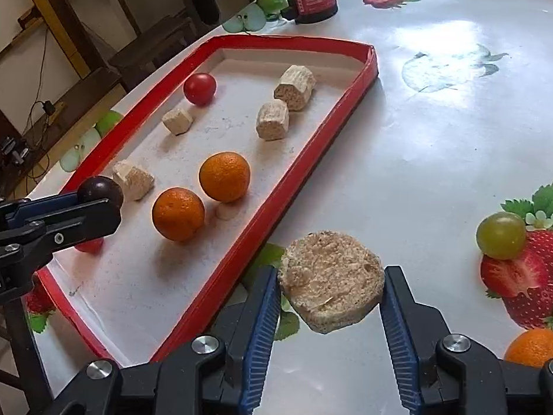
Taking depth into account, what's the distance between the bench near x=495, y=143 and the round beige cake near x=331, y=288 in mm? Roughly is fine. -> 177 millimetres
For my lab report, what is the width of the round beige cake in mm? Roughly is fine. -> 32 millimetres
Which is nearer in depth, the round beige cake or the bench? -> The round beige cake
